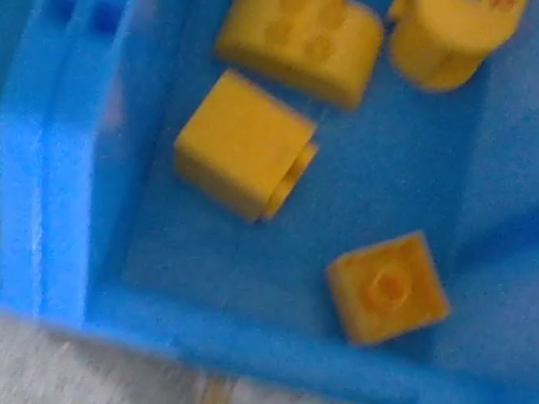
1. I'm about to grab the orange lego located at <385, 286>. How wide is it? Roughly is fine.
I'd say 4 centimetres.
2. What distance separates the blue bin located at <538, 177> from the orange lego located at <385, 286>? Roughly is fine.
I get 6 centimetres.
